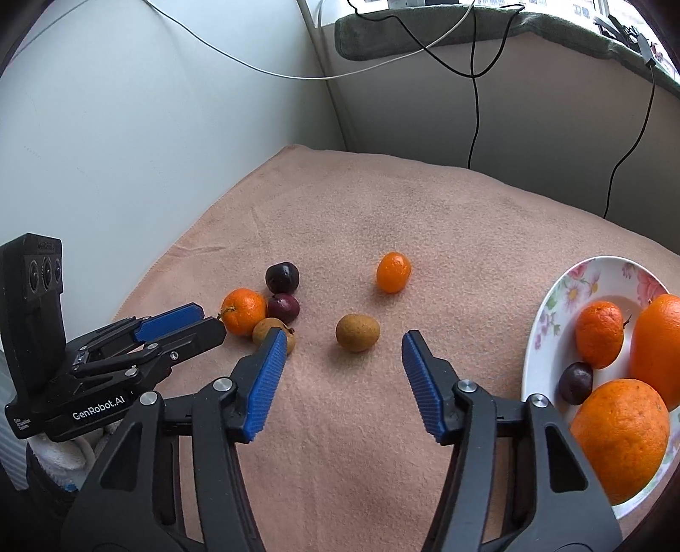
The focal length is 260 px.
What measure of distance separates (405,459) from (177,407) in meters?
0.119

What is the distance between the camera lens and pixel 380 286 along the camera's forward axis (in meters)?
0.180

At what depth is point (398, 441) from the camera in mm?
122

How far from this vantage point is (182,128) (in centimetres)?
24.7

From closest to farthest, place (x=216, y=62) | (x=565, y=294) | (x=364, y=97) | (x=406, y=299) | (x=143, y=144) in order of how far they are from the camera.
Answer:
(x=565, y=294)
(x=406, y=299)
(x=143, y=144)
(x=216, y=62)
(x=364, y=97)

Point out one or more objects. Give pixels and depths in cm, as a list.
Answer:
- small orange kumquat (394, 271): 17.4 cm
- floral plate (548, 306): 11.4 cm

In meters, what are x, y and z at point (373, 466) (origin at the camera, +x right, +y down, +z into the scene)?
(0.018, 0.111, 0.115)

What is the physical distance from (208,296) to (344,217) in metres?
0.154

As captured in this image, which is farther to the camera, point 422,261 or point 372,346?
point 422,261

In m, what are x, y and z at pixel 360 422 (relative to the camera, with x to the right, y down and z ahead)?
(0.011, 0.091, 0.135)

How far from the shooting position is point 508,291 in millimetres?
158

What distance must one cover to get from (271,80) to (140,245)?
30.4cm

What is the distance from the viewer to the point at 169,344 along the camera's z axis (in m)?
0.119

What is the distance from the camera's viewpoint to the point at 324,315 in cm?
19.0

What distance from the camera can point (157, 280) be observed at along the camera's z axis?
270mm

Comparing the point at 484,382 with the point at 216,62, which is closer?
the point at 484,382

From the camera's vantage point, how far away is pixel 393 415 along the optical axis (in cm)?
13.3

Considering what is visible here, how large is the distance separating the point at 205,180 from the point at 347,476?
14.02 inches
